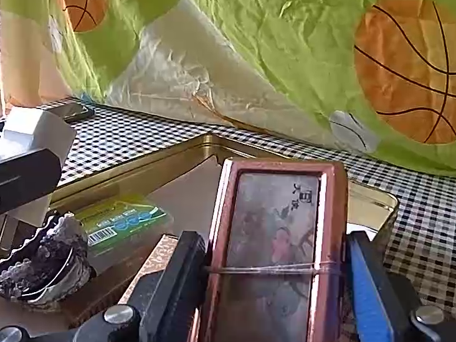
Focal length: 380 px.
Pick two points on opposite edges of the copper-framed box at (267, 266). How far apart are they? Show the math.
Actual size ≈ 3.9 cm
Edge pixels: (211, 258), (341, 278)
Apparent size = √((341 − 211)² + (278 − 258)²) = 132 px
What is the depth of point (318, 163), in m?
0.127
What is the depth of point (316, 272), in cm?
10.5
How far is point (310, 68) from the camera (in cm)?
44.1
